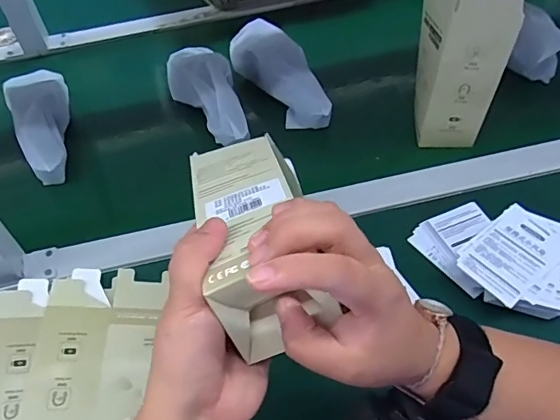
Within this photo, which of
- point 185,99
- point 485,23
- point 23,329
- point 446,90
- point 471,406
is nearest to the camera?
point 471,406

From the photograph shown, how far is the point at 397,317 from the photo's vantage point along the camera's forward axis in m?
0.257

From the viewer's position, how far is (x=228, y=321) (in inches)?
10.35

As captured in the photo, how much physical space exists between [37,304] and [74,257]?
0.243 feet

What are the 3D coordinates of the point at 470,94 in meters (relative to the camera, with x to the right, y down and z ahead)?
(0.195, -0.119, 0.529)

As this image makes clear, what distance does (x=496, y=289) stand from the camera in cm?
43.4

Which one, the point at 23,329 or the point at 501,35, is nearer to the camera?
the point at 23,329

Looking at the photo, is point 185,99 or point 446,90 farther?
point 185,99

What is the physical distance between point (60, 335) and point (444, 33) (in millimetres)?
456

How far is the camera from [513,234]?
1.526 feet

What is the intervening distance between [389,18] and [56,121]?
1.697ft

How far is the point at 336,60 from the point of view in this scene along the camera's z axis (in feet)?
2.913

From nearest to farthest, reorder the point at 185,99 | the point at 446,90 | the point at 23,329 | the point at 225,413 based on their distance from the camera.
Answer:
the point at 225,413, the point at 23,329, the point at 446,90, the point at 185,99

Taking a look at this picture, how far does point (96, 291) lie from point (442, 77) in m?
0.405

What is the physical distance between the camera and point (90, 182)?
647 mm

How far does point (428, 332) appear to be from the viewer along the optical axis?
28.7 cm

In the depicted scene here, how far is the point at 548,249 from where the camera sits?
455 mm

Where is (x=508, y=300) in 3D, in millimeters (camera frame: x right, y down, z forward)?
(192, 76, 430)

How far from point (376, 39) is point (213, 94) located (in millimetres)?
358

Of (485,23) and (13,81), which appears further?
(13,81)

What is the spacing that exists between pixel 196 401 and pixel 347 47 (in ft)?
2.424

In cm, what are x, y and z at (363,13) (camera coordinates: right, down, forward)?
(13.2, -31.2, 81.5)

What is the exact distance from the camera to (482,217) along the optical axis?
511 mm
